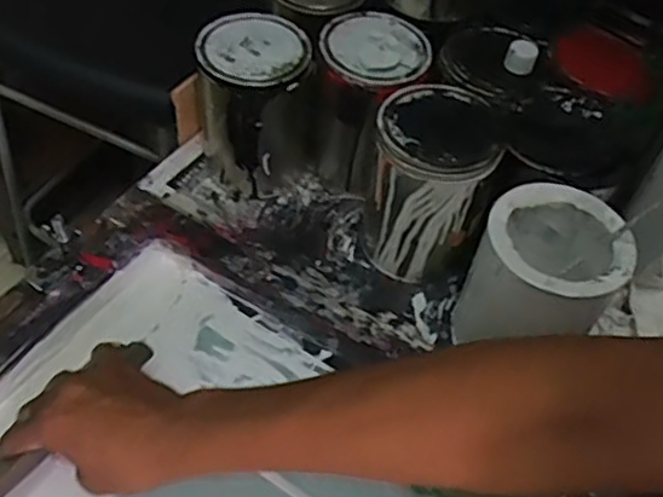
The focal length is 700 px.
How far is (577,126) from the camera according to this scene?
1.994 ft

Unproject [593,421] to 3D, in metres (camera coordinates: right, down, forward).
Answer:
(0.122, 0.080, 0.328)

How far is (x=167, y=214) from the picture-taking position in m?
0.656

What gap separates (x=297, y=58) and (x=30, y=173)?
0.794 meters

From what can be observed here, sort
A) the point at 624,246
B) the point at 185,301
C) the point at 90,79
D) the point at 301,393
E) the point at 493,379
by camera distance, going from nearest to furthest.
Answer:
the point at 493,379 < the point at 301,393 < the point at 624,246 < the point at 185,301 < the point at 90,79

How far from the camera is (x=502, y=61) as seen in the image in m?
0.648

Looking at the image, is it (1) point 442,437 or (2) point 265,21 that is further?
(2) point 265,21

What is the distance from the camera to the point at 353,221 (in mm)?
712

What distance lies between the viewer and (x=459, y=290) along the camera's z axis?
66.2 cm

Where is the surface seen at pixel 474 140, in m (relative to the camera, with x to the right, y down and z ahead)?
(0.116, -0.087, 0.566)

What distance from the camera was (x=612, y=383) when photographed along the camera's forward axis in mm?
323

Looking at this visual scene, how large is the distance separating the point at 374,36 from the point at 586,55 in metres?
0.208

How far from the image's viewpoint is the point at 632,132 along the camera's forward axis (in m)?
0.622

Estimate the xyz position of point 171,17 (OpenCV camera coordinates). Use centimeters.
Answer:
(-26.0, -37.4, 112.6)

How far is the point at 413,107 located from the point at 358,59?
3.02 inches

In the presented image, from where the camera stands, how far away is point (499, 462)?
1.171 feet

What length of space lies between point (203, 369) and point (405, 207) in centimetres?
21.8

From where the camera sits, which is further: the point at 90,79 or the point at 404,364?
the point at 90,79

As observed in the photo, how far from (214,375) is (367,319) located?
13.5 centimetres

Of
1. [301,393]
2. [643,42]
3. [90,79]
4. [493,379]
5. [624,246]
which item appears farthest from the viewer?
[90,79]

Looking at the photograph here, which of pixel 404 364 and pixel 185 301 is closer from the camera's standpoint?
pixel 404 364

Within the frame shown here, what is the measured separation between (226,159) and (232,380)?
23.5 centimetres

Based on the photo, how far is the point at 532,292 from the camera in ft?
1.668
